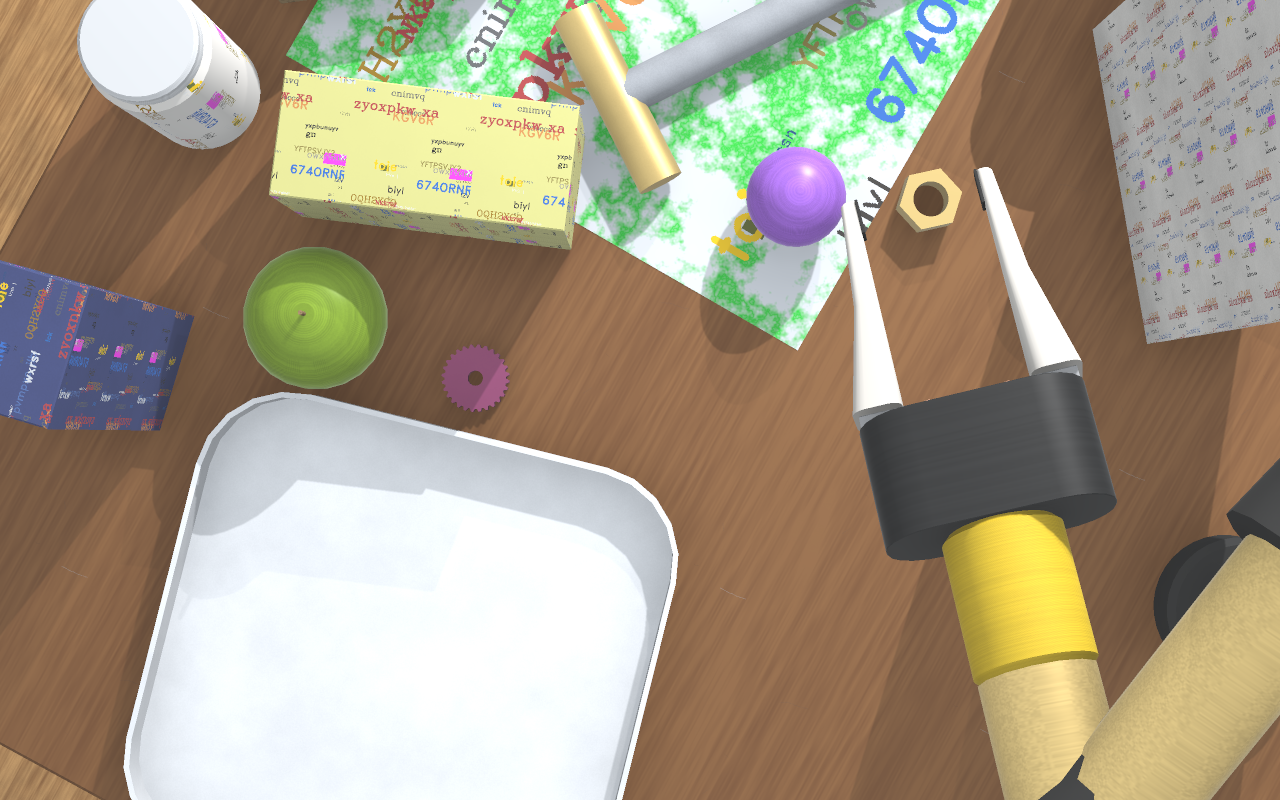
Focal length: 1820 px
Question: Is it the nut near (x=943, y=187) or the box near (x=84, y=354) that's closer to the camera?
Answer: The box, by the look of it.

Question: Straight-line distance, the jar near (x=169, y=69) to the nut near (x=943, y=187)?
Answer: ~43.6 cm

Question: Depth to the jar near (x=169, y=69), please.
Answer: Close to 92.3 cm.

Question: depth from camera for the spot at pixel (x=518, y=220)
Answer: Estimated at 96.8 cm.

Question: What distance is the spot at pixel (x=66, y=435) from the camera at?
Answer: Somewhere near 106.5 cm.

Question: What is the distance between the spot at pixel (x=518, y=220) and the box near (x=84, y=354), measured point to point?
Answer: approx 23.4 cm

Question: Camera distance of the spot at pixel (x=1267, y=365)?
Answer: Its depth is about 106.5 cm.

